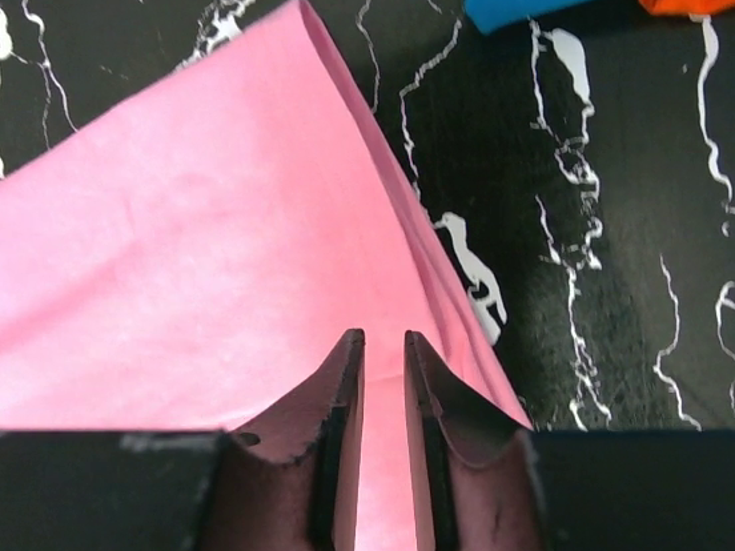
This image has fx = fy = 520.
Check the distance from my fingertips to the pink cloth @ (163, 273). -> ~11.3 cm
